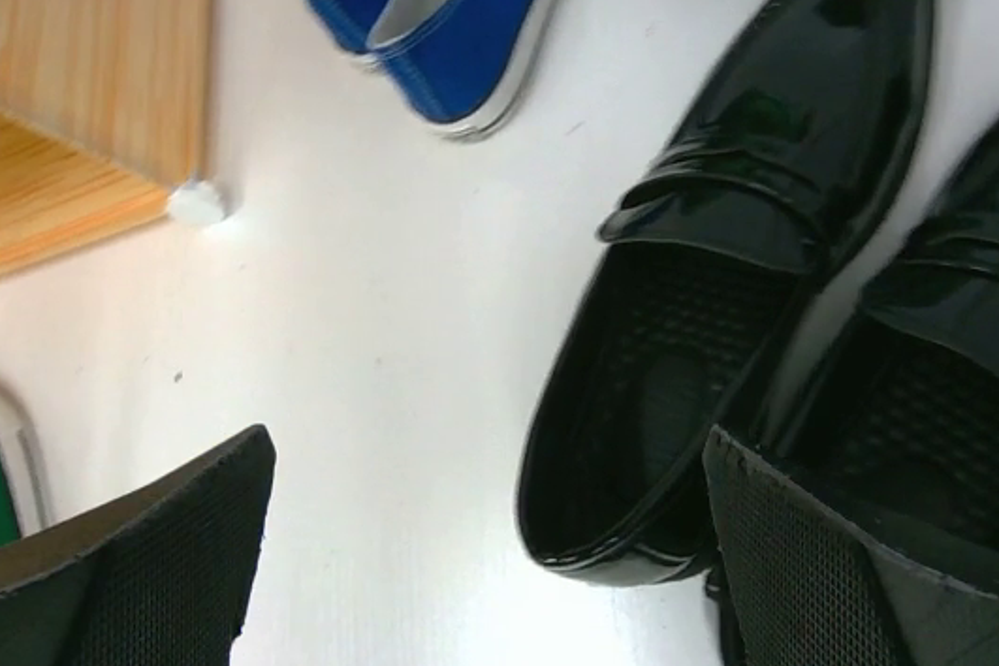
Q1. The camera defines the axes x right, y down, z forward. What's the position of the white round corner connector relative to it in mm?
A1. (-193, -86, 470)

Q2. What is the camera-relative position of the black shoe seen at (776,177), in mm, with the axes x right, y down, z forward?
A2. (97, -56, 253)

